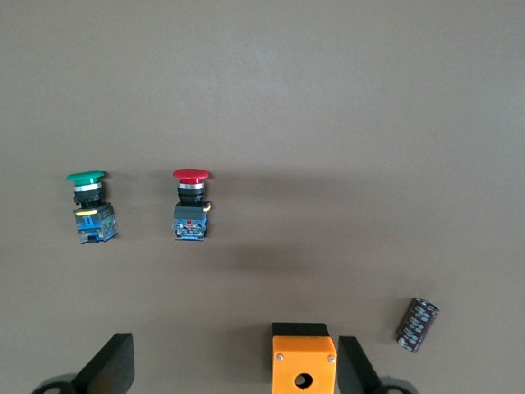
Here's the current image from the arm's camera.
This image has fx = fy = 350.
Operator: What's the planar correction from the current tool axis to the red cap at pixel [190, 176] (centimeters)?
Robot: 6.4 cm left, 7.9 cm up
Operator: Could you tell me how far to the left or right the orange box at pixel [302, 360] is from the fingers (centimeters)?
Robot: 5.9 cm right
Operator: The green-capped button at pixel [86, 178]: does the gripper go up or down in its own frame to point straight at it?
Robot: up
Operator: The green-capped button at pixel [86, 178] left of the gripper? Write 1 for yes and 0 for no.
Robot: 1
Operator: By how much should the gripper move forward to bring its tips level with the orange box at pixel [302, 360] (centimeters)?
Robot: 22.0 cm
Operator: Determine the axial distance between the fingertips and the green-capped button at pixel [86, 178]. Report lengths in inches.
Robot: 8.7 in
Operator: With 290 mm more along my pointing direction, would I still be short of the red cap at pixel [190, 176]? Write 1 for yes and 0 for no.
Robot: 0
